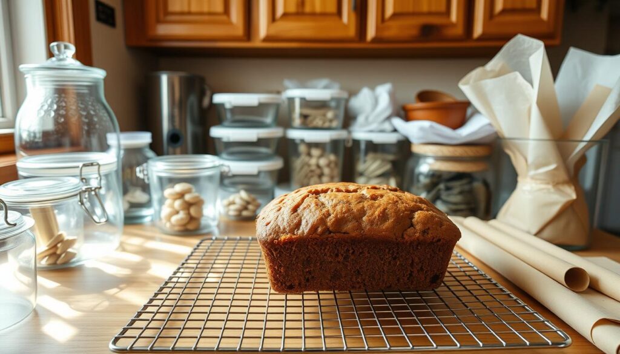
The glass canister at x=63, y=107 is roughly 15cm across.
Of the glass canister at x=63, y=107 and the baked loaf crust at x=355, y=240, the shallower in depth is the baked loaf crust.
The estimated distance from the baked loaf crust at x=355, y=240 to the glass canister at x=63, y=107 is 47cm.
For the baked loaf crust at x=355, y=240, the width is 11cm.
